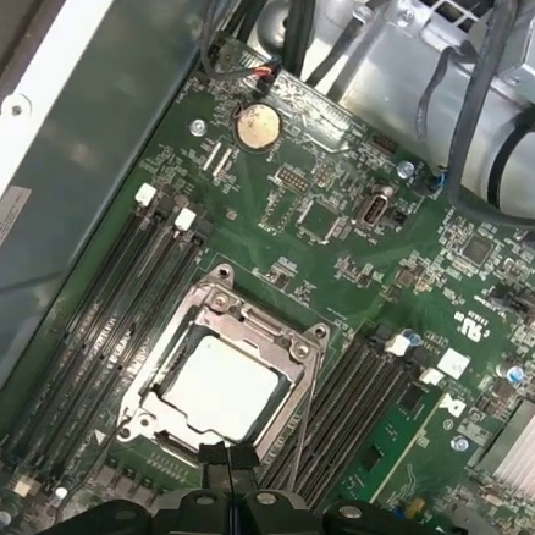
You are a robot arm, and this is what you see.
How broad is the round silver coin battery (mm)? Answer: Approximately 21 millimeters.
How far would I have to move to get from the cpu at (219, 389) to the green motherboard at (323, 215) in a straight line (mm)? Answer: Approximately 98 millimeters.
